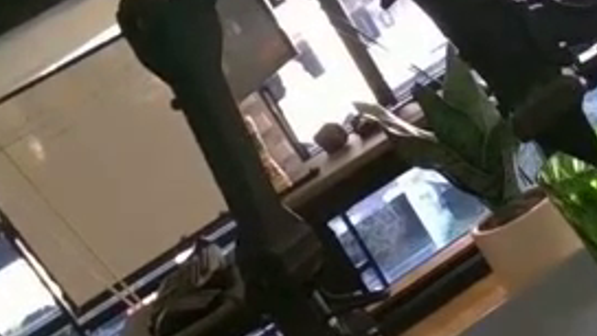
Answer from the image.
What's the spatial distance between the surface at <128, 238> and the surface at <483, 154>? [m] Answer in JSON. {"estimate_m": 3.075}
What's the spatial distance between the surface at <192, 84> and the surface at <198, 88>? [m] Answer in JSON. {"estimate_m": 0.007}
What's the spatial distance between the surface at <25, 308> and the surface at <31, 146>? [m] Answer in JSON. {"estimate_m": 0.770}
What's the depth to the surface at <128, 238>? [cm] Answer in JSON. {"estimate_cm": 353.3}
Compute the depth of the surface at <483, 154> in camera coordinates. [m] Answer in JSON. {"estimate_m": 0.624}
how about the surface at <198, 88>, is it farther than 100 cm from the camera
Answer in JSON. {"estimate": false}
